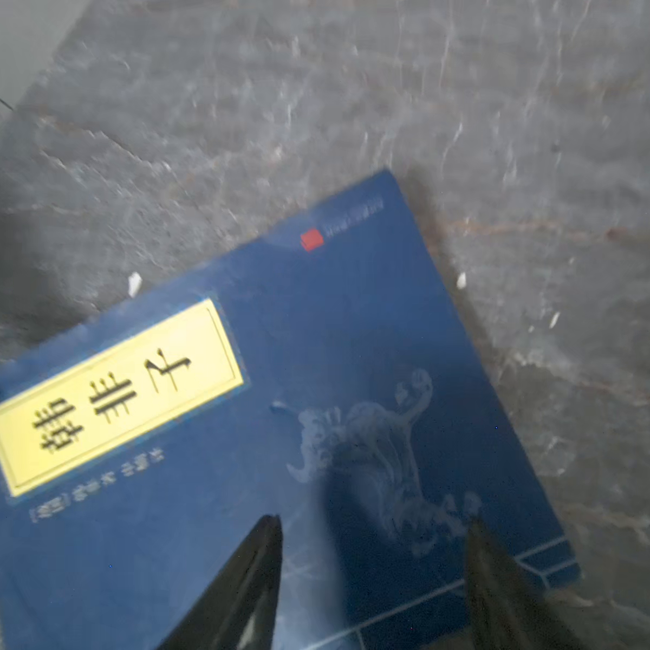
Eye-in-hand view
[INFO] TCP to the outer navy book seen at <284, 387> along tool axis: 3.7 centimetres
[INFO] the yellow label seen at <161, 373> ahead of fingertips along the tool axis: 4.5 centimetres
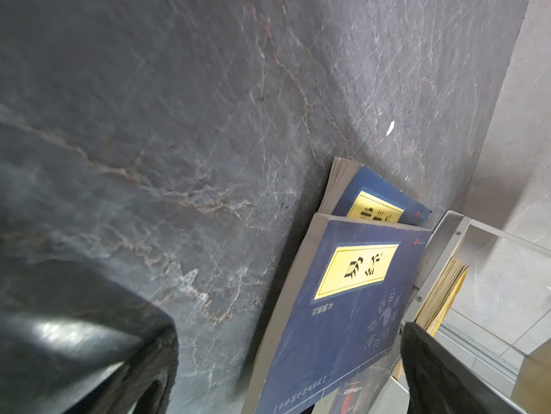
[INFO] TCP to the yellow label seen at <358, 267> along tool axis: 5.8 centimetres
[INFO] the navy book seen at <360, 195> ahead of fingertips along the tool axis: 6.1 centimetres
